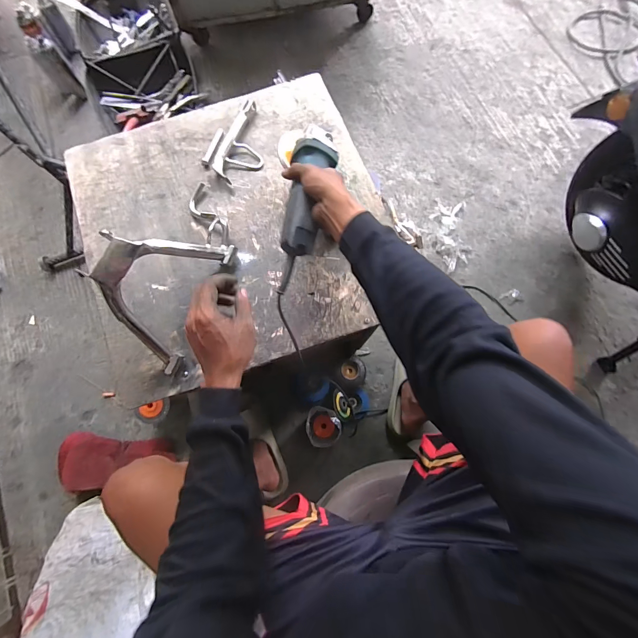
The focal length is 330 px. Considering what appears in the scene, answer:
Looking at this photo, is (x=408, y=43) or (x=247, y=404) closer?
(x=247, y=404)

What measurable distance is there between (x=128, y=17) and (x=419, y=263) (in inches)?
69.85

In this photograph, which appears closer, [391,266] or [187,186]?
[391,266]

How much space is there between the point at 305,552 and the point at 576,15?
228.6cm

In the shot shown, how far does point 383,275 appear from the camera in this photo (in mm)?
385

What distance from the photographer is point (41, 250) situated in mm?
1137

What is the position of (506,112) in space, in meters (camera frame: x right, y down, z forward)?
(0.749, -0.823, 1.308)

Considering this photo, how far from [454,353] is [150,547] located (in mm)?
457

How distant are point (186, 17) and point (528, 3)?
59.83 inches

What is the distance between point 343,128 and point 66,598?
1.209 meters

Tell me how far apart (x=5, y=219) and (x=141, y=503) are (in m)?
1.326

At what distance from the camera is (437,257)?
1122 mm

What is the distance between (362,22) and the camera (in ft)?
4.718

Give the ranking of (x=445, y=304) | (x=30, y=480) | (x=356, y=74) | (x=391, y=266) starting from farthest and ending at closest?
(x=356, y=74)
(x=30, y=480)
(x=391, y=266)
(x=445, y=304)

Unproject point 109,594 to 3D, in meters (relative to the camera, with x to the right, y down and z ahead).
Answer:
(-0.469, 0.617, 0.734)

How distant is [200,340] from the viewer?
1.312ft

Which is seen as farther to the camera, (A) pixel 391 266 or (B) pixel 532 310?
(B) pixel 532 310

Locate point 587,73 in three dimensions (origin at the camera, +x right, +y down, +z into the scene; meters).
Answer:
(1.134, -1.038, 1.385)

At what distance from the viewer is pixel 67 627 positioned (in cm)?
68.8

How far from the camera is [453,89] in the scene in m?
1.331

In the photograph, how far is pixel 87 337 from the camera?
107.2 cm

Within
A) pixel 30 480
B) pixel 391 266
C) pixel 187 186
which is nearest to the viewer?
pixel 391 266

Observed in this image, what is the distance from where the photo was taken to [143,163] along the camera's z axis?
719 millimetres
